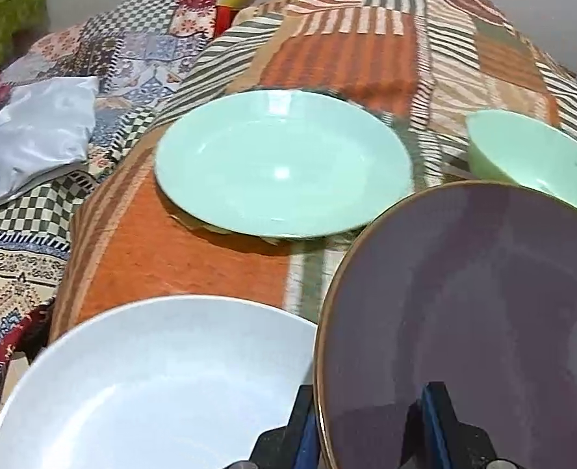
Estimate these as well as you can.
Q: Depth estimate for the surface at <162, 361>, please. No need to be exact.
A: 17 cm
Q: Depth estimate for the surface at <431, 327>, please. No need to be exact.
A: 12 cm
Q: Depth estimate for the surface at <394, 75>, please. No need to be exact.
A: 40 cm
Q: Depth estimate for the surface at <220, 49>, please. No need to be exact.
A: 54 cm
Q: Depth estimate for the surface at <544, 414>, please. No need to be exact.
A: 11 cm
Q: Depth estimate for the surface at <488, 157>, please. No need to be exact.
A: 23 cm
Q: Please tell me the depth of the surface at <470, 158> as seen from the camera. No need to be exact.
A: 26 cm
